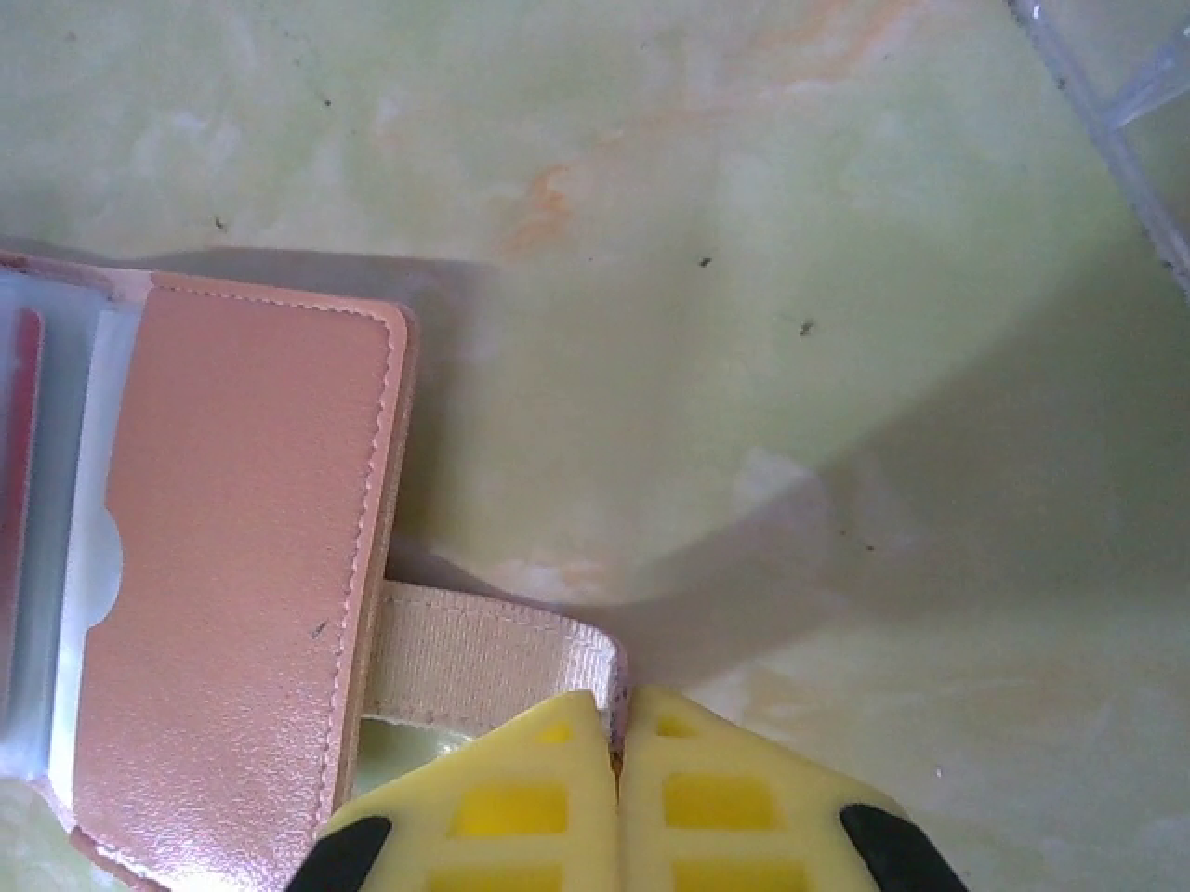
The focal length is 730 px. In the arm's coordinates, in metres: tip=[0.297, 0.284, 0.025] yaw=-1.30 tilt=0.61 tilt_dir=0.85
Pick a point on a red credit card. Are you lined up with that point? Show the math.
Red credit card: pixel (26, 333)
Going straight down, the gripper lands at: (642, 705)
Gap right in the image ≈ -0.103 m
Gap up in the image ≈ 0.061 m
Image right, in the arm's axes = (cos(yaw), sin(yaw)) = (cos(-1.30), sin(-1.30)) = (0.267, -0.964)
Image up, in the arm's axes = (-sin(yaw), cos(yaw)) = (0.964, 0.267)
Move = gap right × image right + gap up × image up = -0.103 × (0.267, -0.964) + 0.061 × (0.964, 0.267) = (0.031, 0.116) m
Target = tip + move = (0.297, 0.284) + (0.031, 0.116) = (0.328, 0.400) m
Length of the move = √(0.031² + 0.116²) = 0.120 m
Lined up (within 0.02 m)? 0.120 ≥ 0.02, so no
